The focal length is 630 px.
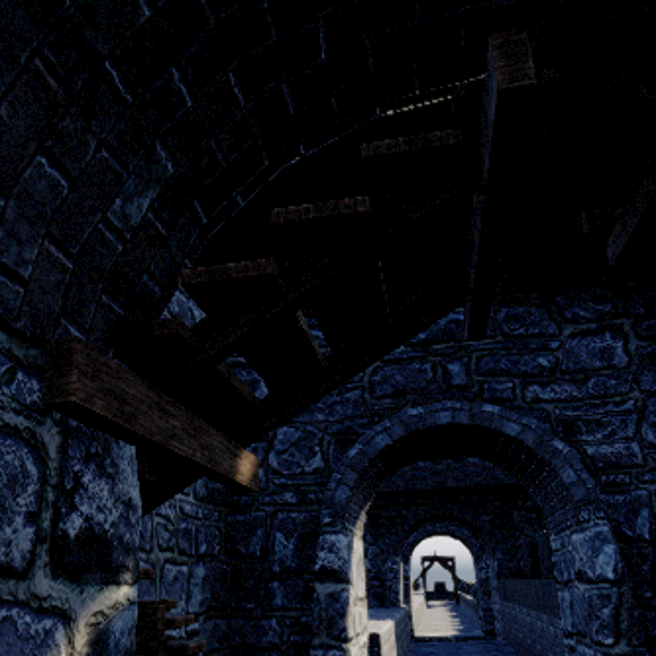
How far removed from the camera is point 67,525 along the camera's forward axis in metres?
1.81

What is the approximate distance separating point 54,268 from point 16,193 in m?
0.25

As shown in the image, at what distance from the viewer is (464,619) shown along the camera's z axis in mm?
35224

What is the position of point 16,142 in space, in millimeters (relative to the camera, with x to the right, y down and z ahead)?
(-806, -466, 1644)

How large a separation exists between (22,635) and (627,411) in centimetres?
773

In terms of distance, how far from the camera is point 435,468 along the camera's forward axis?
19.0 m

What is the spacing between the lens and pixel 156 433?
83.8 inches

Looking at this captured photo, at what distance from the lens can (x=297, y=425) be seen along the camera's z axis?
27.7 ft

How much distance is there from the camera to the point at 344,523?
7.81 metres

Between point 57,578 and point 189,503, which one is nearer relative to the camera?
point 57,578

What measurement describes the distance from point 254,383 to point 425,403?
2.38 m

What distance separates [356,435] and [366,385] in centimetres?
69

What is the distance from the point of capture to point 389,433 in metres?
8.09

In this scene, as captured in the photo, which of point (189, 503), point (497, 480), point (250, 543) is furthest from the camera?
point (497, 480)

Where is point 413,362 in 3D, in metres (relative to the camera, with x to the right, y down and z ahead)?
(1.13, 0.52, 8.50)

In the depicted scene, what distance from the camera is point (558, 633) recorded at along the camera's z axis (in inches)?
363

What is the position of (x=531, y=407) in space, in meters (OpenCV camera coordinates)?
(2.56, 1.07, 8.03)

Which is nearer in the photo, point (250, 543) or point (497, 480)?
point (250, 543)

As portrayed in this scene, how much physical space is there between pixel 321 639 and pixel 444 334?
13.8 feet

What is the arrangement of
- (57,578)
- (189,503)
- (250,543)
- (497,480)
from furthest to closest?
(497,480)
(250,543)
(189,503)
(57,578)

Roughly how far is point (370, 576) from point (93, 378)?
1851cm

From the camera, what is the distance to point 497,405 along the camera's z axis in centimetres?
811

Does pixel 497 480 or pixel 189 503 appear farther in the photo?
pixel 497 480
